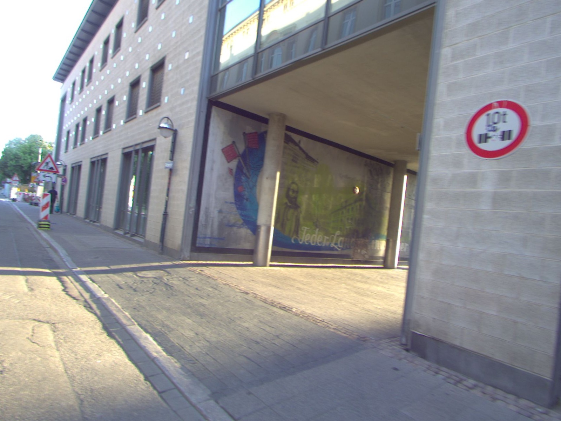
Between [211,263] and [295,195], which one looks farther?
[295,195]

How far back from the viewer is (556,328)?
3161 mm

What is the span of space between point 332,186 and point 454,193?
8626 millimetres

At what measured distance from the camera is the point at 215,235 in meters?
9.47

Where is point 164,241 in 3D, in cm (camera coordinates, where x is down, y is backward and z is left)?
(84, -968, 330)

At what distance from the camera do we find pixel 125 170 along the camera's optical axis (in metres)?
14.0

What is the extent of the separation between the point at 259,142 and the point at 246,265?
351cm

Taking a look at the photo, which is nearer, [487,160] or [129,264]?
[487,160]

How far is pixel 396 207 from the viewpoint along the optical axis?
46.7ft

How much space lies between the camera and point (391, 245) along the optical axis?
14101 mm

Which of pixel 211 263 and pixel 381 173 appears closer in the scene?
pixel 211 263

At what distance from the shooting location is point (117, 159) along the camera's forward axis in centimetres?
1439

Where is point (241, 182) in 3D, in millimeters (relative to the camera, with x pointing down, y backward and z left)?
(-760, -9962, 1129)

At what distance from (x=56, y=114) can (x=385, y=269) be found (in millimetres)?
32248

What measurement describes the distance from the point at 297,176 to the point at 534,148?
8.21m

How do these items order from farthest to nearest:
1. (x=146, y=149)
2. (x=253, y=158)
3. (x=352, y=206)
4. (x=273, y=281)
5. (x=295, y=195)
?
(x=352, y=206)
(x=146, y=149)
(x=295, y=195)
(x=253, y=158)
(x=273, y=281)

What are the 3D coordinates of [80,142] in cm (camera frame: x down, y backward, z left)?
(-413, -2131, 1269)

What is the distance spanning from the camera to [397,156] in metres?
13.7

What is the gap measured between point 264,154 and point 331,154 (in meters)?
3.05

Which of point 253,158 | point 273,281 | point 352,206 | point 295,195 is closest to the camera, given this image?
point 273,281

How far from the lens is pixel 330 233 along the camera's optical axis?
12668 millimetres

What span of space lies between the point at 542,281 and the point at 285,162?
8.35 m

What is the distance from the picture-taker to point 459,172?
396 centimetres
